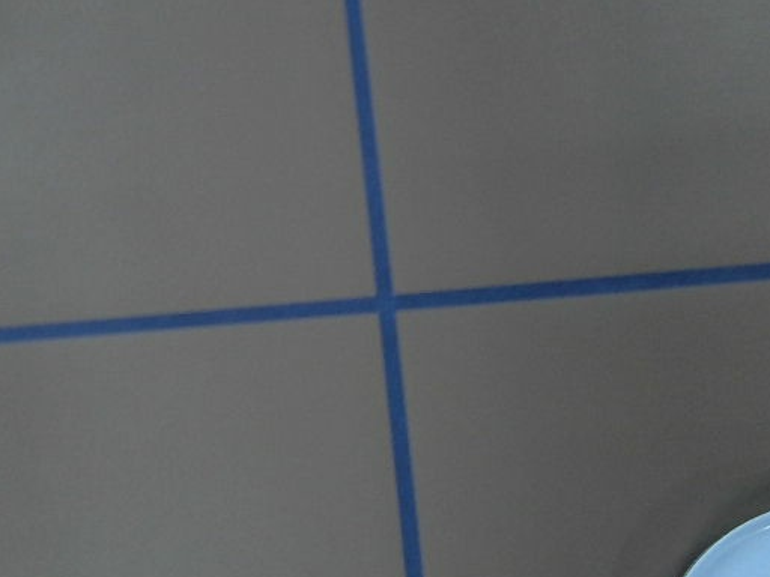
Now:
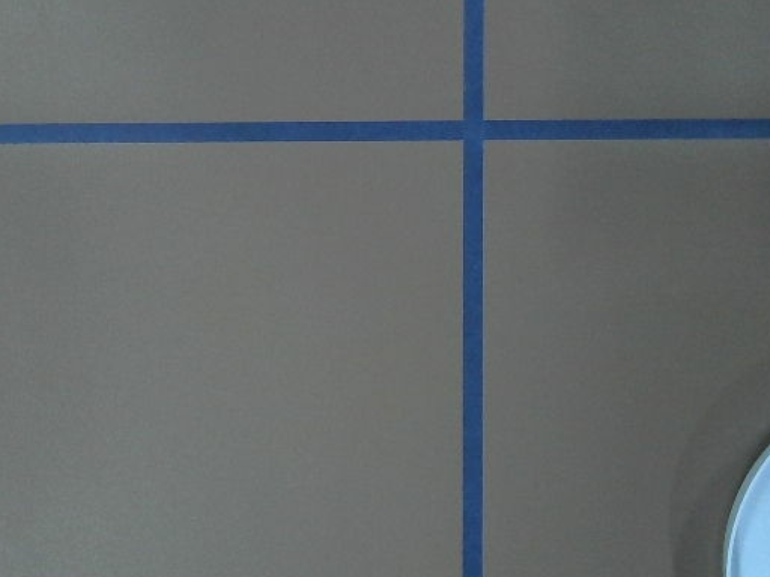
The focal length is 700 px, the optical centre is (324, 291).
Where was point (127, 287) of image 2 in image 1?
[155, 365]
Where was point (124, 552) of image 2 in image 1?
out of view
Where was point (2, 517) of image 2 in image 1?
out of view
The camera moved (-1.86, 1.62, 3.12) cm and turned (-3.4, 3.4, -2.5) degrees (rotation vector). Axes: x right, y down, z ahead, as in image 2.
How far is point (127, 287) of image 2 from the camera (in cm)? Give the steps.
In image 1: (155, 365)
Lens distortion: small
Corrected for the turn = (155, 365) rotated by (3.4, -3.4, 2.5) degrees = (109, 316)
Disparity in y = 316 - 287 = 29 px
Pixels from centre = 316 - 291 = 25 px
Depth = (focal length * move down - pixels from centre * move ahead) / disparity = (700 * 1.62 - 25 * 3.12) / 29 = (1134 - 78) / 29 = 1056 / 29 = 36.4 cm
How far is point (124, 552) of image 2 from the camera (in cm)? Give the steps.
In image 1: out of view, so can't triangulate
Depth: about 36.2 cm
